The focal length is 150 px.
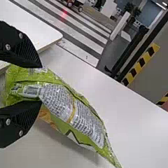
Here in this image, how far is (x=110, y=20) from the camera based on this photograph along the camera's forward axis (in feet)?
24.113

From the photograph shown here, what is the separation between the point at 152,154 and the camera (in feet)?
1.275

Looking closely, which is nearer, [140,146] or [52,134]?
[52,134]

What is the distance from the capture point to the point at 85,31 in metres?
3.917

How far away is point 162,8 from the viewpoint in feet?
38.469

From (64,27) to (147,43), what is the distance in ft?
7.881

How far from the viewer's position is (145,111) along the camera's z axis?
1.749 ft

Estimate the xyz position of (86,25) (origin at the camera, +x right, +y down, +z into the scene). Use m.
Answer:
(0.075, -1.728, 4.476)

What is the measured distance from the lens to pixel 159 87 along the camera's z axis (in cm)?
217.9

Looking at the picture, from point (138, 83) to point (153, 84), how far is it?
0.223 m

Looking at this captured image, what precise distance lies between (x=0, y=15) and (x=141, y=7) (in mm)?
14168

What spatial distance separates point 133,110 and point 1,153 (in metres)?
0.390

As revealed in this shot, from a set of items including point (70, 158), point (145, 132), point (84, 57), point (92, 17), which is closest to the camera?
point (70, 158)

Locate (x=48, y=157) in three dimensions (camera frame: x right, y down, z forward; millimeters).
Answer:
(-63, 133, 275)

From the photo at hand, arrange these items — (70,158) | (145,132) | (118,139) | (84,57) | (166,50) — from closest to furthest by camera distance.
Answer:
(70,158)
(118,139)
(145,132)
(166,50)
(84,57)

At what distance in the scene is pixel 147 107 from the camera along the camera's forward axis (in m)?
0.563

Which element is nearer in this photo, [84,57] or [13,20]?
[13,20]

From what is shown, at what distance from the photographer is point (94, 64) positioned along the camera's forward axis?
8.257 feet

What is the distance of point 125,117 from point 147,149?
10.1 centimetres

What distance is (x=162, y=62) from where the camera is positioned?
1995 mm

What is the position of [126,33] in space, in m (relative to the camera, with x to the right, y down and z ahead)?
(2.114, -2.498, 7.485)

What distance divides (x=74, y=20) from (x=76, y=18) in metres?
0.343

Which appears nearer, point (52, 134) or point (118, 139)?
point (52, 134)
